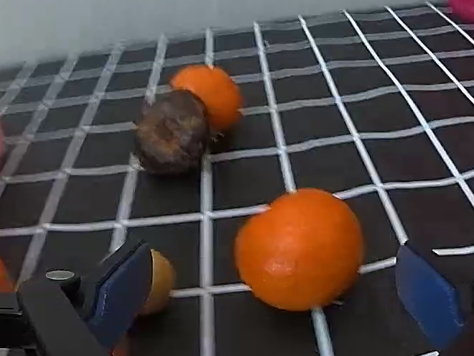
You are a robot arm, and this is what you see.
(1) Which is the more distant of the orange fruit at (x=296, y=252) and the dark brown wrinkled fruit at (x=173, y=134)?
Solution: the dark brown wrinkled fruit
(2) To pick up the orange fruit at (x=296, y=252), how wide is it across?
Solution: 4.1 cm
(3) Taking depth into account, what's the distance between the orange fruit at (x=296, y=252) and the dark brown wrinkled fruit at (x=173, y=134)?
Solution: 10.9 cm
